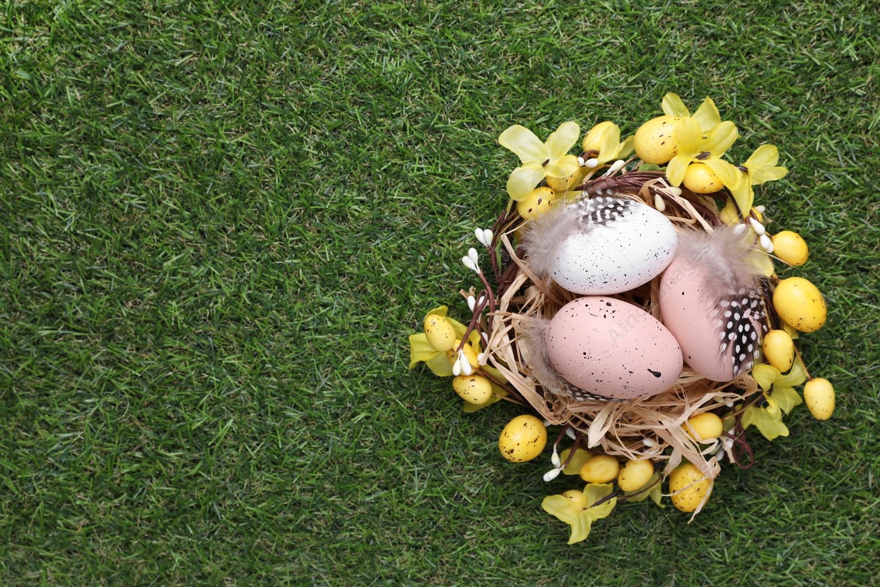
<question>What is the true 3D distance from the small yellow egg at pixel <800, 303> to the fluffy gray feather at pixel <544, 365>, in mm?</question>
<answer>113 mm.</answer>
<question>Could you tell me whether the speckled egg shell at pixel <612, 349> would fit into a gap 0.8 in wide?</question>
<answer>No.</answer>
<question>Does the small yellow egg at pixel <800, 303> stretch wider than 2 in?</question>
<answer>No.</answer>
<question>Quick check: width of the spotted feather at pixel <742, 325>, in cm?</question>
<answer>2.1 cm.</answer>
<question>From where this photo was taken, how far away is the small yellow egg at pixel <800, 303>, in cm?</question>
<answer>33.8 cm.</answer>
